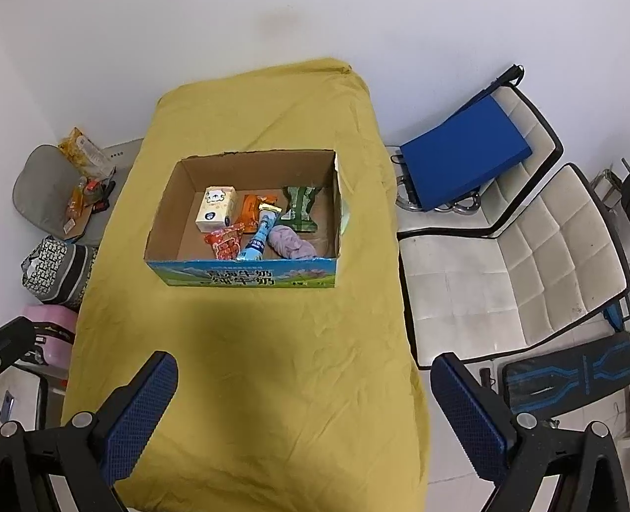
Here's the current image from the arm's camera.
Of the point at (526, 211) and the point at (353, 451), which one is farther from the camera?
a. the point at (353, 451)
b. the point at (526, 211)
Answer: b
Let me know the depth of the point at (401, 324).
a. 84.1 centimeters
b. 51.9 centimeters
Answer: b
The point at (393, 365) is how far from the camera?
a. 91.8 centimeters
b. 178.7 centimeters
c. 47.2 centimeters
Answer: c
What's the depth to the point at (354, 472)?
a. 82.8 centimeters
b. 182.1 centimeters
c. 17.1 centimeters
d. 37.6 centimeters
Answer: d
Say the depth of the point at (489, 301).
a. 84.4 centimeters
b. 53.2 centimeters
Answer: a
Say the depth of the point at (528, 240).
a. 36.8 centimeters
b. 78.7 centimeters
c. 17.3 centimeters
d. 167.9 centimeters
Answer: b
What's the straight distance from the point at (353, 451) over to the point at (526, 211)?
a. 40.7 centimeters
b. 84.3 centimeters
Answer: b
